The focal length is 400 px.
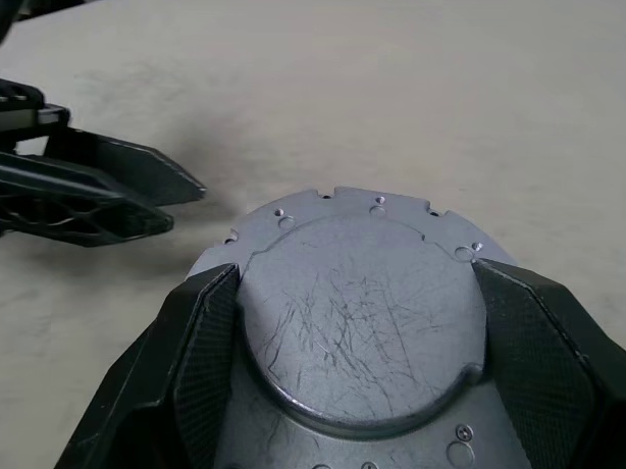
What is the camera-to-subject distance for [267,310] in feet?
0.304

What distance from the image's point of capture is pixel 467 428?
7.8 cm

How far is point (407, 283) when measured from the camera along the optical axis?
0.096 m

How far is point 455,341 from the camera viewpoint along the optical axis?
0.086 meters

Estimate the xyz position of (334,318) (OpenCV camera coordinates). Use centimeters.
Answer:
(0.5, 1.9, 9.0)

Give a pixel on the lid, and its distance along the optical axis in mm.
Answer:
(359, 313), 91 mm

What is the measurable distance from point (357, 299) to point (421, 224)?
3.1cm

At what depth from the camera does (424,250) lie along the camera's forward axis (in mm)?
103

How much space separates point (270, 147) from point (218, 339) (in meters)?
0.173

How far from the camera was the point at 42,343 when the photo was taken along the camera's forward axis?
154mm

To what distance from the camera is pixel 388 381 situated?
3.17 inches

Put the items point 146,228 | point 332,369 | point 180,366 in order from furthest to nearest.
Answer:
point 146,228
point 332,369
point 180,366

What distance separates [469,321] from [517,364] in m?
0.015

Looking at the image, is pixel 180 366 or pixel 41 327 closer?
pixel 180 366

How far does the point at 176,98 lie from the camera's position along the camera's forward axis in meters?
0.301

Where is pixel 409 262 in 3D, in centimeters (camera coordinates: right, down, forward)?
(2.4, 0.7, 10.0)

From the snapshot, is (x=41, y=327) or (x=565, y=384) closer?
(x=565, y=384)

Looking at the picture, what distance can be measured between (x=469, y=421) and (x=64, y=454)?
69 millimetres
